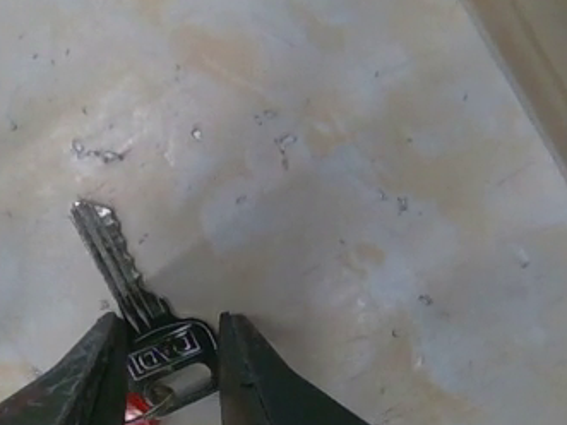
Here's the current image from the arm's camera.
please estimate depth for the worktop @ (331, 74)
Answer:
About 0.143 meters.
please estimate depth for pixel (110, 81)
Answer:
About 0.140 meters.
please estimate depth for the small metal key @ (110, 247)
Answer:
About 0.146 meters.
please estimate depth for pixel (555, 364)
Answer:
About 0.157 meters.
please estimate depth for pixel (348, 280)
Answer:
About 0.151 meters.
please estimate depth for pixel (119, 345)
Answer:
About 0.126 meters.
